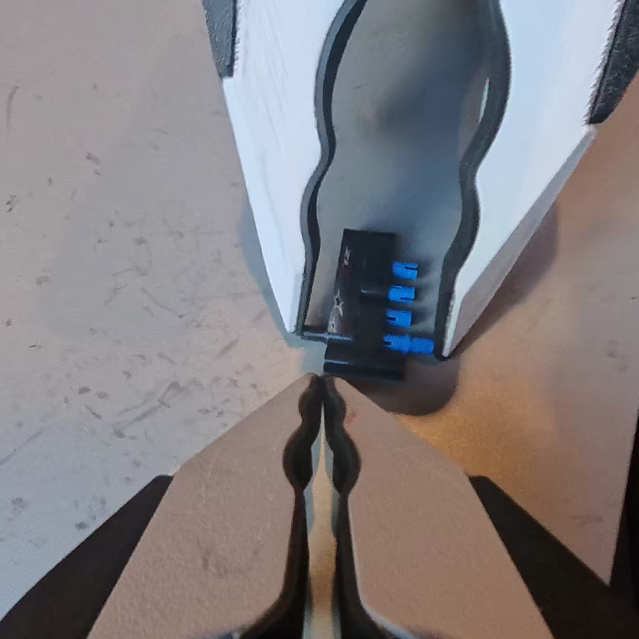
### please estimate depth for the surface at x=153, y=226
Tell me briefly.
Maybe 18.2 cm.

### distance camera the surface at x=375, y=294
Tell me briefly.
15.8 cm.

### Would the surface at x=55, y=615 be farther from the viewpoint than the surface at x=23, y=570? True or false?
False.

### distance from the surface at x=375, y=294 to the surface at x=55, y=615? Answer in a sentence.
I'd say 11.8 cm.

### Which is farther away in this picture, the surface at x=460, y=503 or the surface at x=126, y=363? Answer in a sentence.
The surface at x=126, y=363 is further.

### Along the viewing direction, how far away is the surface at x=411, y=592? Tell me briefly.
Roughly 6.7 cm.

